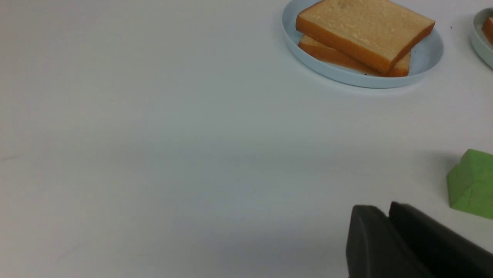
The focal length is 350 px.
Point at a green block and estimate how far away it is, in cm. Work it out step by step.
Pixel: (472, 183)
Endpoints: (469, 149), (469, 213)
Span in pixels = 213 - 149 = 64 px
Physical span ≈ 4.8 cm
Depth = focal length · physical span / span in pixels = 350 · 4.8 / 64 = 26.2 cm
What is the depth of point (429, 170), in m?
0.285
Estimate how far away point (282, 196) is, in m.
0.255
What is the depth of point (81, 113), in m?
0.294
